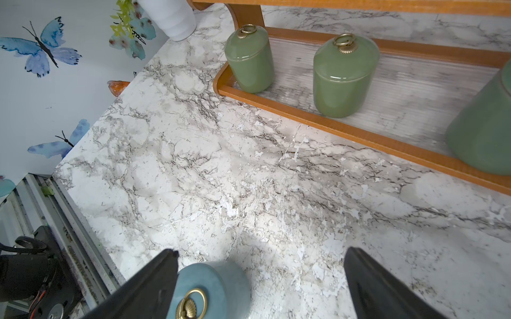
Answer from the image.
The blue canister at pixel (211, 291) is the target. How far do I shift sideways and vertically to align? I need it in cm. A rough figure will do.
=> 5 cm left, 9 cm down.
Which way is the green canister at pixel (346, 59) from the fingertips, left or right, and how far? I need it in cm. A rough figure will do.
=> 10 cm right.
In gripper-forward terms, how far away is the green canister at pixel (346, 59) from the tips? I need it in cm. A rough figure will do.
=> 17 cm.
